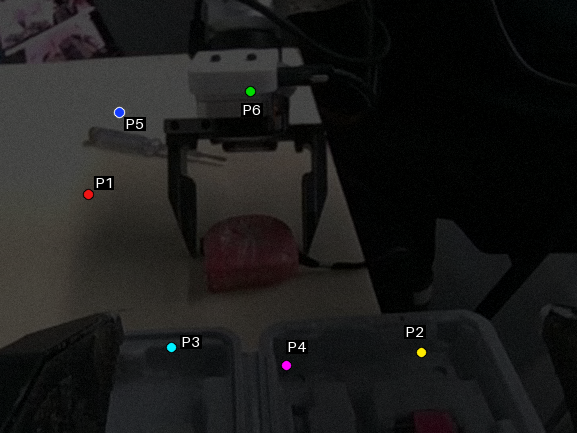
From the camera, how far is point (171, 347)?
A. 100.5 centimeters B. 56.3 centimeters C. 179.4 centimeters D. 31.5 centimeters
D. 31.5 centimeters
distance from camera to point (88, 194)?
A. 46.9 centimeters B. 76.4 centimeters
A. 46.9 centimeters
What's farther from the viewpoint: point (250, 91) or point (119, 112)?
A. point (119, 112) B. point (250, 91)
A. point (119, 112)
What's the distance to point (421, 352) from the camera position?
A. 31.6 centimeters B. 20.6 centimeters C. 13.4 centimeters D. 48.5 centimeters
A. 31.6 centimeters
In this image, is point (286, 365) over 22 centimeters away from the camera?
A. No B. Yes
B. Yes
